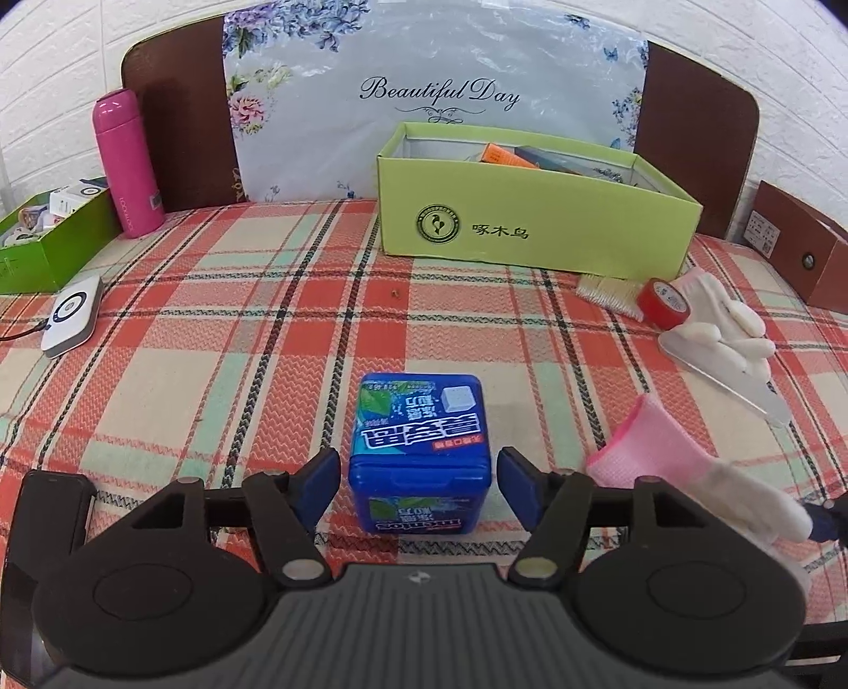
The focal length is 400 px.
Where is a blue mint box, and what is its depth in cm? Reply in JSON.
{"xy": [419, 475], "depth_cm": 12.9}
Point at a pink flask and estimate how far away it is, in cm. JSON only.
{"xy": [133, 216], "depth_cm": 37.5}
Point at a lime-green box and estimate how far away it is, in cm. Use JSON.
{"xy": [445, 204], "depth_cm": 28.8}
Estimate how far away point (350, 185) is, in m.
0.43
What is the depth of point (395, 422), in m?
0.14
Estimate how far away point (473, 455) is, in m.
0.13
